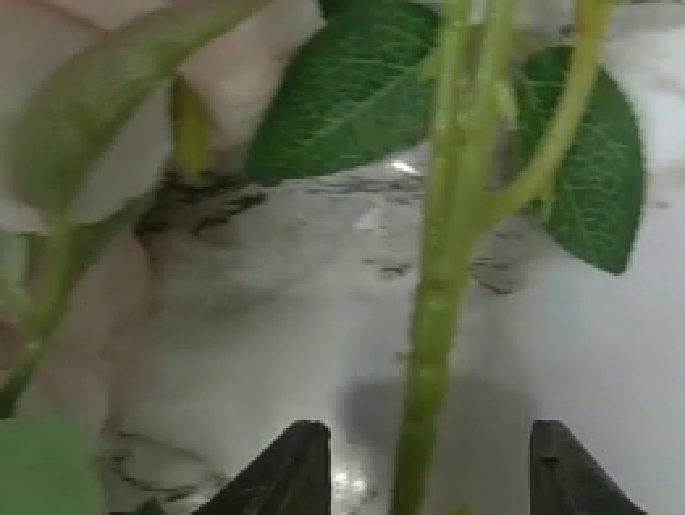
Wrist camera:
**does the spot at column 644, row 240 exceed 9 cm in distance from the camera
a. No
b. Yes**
b. Yes

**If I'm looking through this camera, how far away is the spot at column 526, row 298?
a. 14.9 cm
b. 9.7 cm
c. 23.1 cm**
a. 14.9 cm

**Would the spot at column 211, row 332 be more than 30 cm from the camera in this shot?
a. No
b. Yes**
a. No

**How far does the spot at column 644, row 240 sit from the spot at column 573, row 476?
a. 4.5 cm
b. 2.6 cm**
a. 4.5 cm

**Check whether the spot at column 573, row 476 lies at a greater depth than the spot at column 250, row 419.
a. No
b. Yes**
a. No

